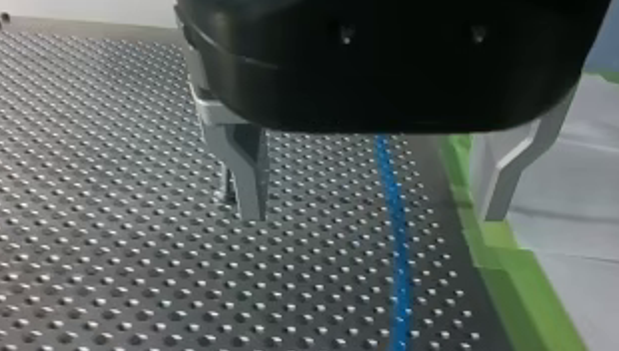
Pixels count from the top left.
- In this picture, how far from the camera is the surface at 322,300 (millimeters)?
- Roughly 405 millimeters.
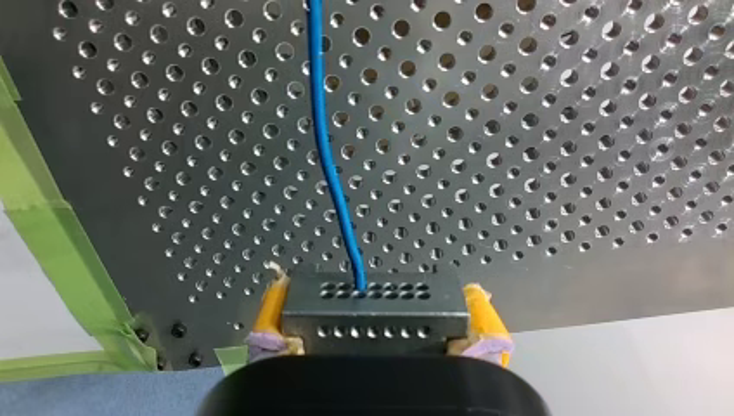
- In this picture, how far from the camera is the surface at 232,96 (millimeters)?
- Roughly 280 millimeters.
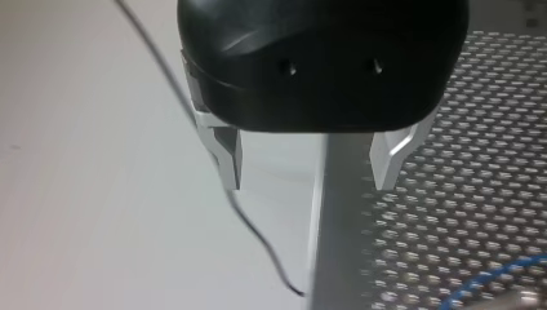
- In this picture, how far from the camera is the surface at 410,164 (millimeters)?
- Roughly 430 millimeters.
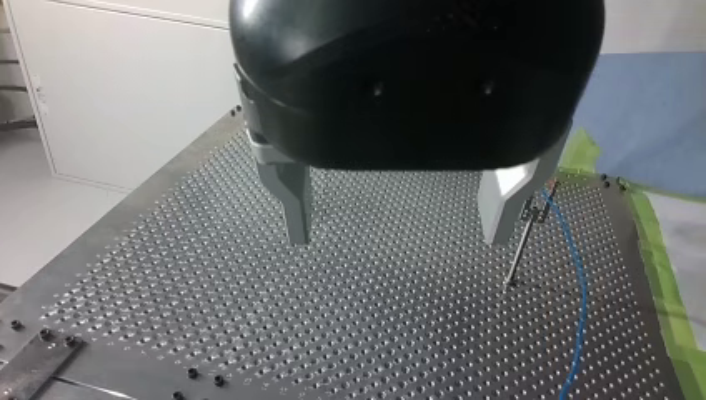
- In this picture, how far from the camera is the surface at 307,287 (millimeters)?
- Roughly 662 millimeters.
